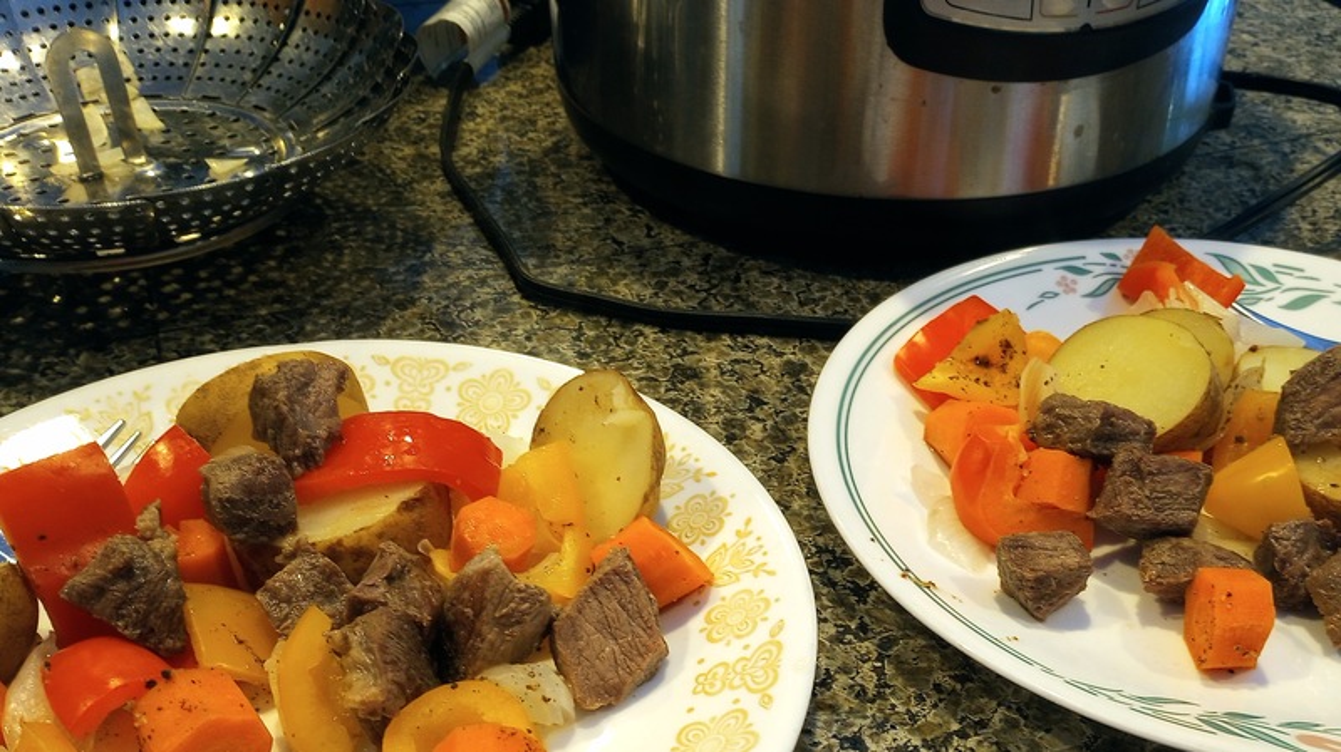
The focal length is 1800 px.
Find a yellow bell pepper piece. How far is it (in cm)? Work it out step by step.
Pixel: (230, 630)
Endpoints: (190, 583), (267, 679)
Apparent size = √((267 − 190)² + (679 − 583)²) = 123 px
Physical size ≈ 3.0 cm
Depth = focal length × physical size / apparent size = 1800 × 3.0 / 123 = 43.9 cm
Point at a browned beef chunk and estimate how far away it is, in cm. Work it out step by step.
Pixel: (609, 635)
Endpoints: (594, 709), (626, 550)
Apparent size = √((626 − 594)² + (709 − 550)²) = 162 px
Physical size ≈ 4.0 cm
Depth = focal length × physical size / apparent size = 1800 × 4.0 / 162 = 44.4 cm
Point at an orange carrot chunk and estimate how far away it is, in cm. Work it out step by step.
Pixel: (659, 560)
Endpoints: (616, 533), (704, 585)
Apparent size = √((704 − 616)² + (585 − 533)²) = 102 px
Physical size ≈ 2.6 cm
Depth = focal length × physical size / apparent size = 1800 × 2.6 / 102 = 45.9 cm
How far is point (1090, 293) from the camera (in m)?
0.60
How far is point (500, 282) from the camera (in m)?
0.65
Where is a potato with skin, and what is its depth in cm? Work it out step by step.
Pixel: (361, 526)
Endpoints: (238, 560), (451, 501)
Apparent size = √((451 − 238)² + (560 − 501)²) = 221 px
Physical size ≈ 5.7 cm
Depth = focal length × physical size / apparent size = 1800 × 5.7 / 221 = 46.4 cm
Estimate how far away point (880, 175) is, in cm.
59.2
